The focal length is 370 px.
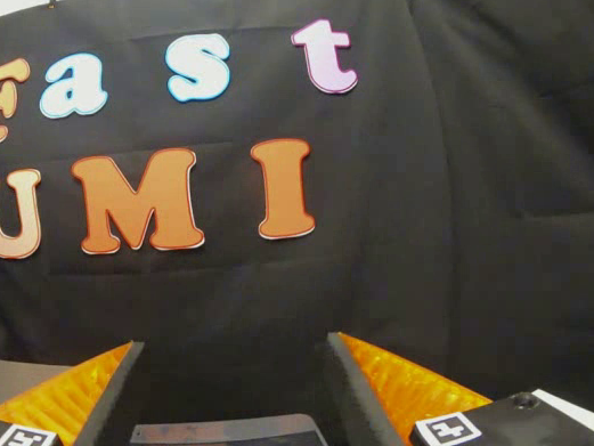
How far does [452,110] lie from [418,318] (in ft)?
2.58

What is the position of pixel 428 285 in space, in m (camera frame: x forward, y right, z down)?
(1.135, 0.433, 0.239)

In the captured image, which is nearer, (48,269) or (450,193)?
(48,269)

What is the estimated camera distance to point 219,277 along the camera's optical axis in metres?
1.03

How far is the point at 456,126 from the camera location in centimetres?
108.9

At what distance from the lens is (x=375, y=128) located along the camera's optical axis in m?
1.09

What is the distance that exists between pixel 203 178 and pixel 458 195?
2.630ft

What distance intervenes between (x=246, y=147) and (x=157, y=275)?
493 mm

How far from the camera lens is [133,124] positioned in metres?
0.94

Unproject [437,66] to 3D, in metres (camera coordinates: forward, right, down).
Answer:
(1.103, 0.514, -0.596)

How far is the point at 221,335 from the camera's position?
104.8cm

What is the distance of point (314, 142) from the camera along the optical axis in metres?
1.05

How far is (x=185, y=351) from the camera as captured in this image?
41.02 inches

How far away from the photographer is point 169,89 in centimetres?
95.2

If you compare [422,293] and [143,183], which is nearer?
[143,183]

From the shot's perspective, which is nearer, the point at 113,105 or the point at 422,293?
the point at 113,105

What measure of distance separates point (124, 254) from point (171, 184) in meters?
0.27

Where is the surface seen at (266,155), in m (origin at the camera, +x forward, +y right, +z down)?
(1.018, -0.084, -0.216)

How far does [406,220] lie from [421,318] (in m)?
0.38

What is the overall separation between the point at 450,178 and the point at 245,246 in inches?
27.70

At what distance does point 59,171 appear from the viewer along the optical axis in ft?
2.94
